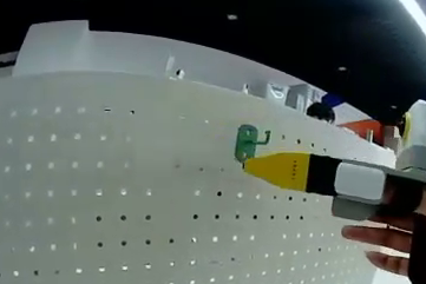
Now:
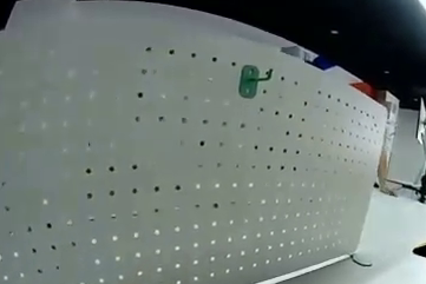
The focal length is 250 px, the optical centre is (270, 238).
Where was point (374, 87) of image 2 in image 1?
[383, 123]
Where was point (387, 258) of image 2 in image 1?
out of view
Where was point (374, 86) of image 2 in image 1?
[383, 122]
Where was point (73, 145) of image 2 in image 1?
[60, 216]
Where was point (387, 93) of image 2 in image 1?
[395, 129]
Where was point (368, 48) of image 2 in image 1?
[375, 84]
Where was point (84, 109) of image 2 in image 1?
[69, 177]
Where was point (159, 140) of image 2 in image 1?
[150, 214]
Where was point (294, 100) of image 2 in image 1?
hidden
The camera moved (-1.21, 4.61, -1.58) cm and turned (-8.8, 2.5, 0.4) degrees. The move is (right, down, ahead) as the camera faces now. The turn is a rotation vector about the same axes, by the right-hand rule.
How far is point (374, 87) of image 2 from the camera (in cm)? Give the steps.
Same point in image 1: (383, 123)
Lens distortion: too large to triangulate
Depth ≈ 398.1 cm
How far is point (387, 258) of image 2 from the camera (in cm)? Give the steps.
Same point in image 1: out of view, so can't triangulate
Depth ≈ 62.1 cm
